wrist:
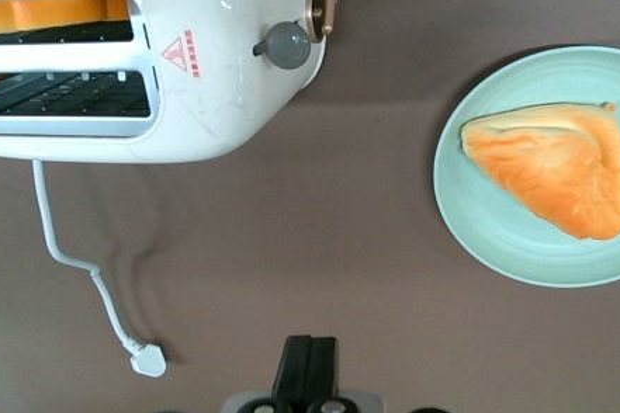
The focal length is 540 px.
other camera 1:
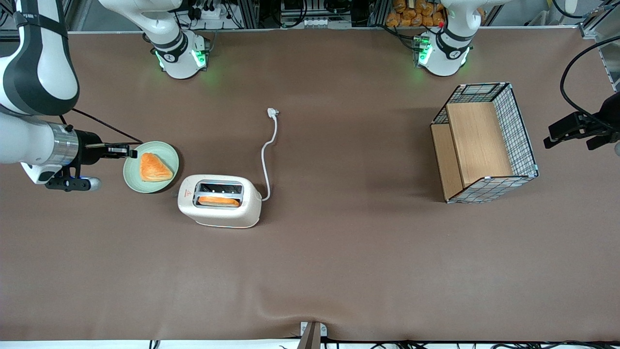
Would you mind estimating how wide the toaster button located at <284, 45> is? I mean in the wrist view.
2.4 centimetres
